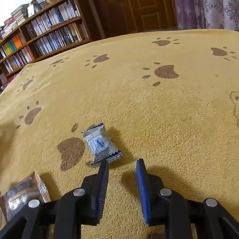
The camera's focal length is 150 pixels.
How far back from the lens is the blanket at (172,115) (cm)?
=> approximately 16.0 centimeters
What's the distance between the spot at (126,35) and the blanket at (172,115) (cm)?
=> approximately 33.4 centimeters
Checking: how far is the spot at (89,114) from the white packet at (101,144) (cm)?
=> approximately 7.0 centimeters
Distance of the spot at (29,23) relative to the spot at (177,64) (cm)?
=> approximately 186.3 centimeters
